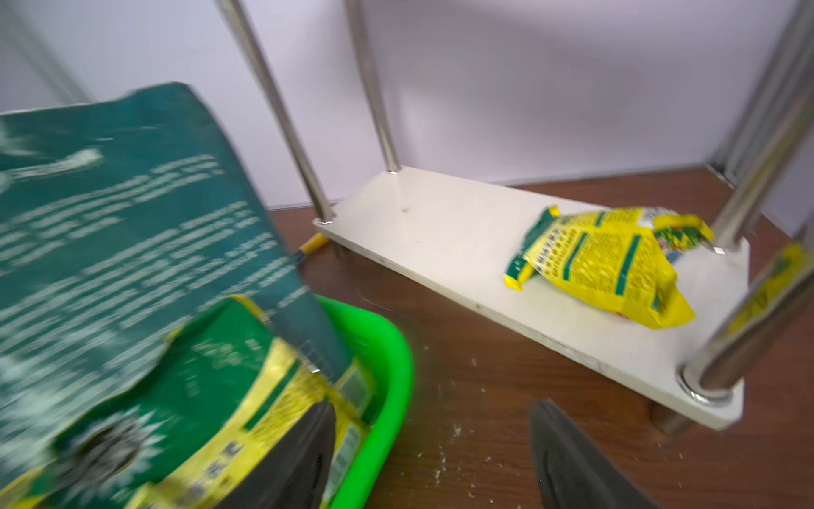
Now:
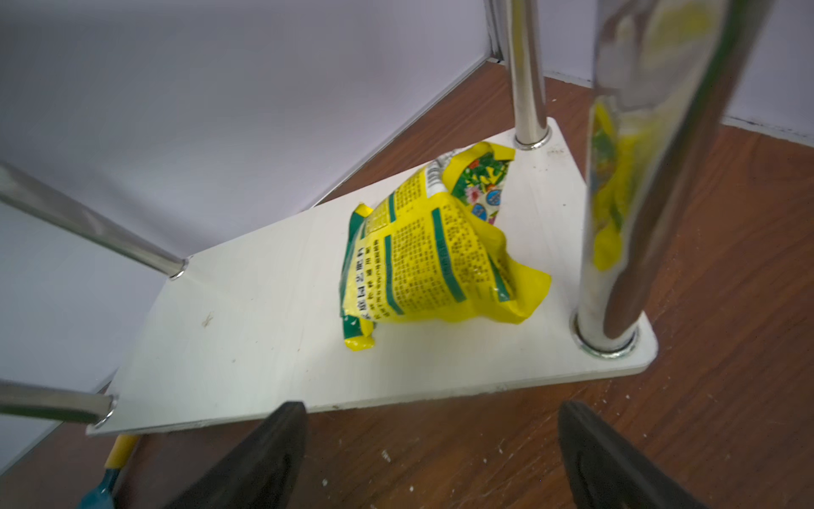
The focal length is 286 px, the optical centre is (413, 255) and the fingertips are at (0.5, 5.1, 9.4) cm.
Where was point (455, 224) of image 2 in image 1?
[647, 250]
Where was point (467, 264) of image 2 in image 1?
[642, 275]
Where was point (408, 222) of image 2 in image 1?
[609, 232]
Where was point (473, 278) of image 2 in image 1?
[641, 285]
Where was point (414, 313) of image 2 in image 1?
[575, 284]
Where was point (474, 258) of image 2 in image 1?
[649, 275]
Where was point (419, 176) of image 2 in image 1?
[635, 210]
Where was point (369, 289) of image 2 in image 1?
[553, 254]
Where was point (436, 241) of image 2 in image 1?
[627, 252]
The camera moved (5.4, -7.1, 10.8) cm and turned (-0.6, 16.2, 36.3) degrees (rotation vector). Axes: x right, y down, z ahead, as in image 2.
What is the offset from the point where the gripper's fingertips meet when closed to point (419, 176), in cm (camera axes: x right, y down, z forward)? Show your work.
In image 1: (635, 210)
Lens distortion: small
Corrected for the turn = (635, 210) rotated by (0.6, -16.2, -36.3) degrees = (473, 129)
Shift in x = 473 - 419 = 54 px
Pixels from centre = 473 - 413 = 60 px
Depth = (focal length · move right - pixels from centre · move ahead) / shift = (286 · 5.4 - 60 · 10.8) / 54 = (1544.4 - 648) / 54 = 896.4 / 54 = 16.6 cm
Right of the camera ≈ 0.3 cm
Down from the camera ≈ -4.2 cm
Offset = (right, down, depth) - fingertips = (0.3, -4.2, 16.6) - (0.5, 5.1, 9.4) = (-0.2, -9.3, 7.2) cm
Would the fingertips close on that exact spot? no
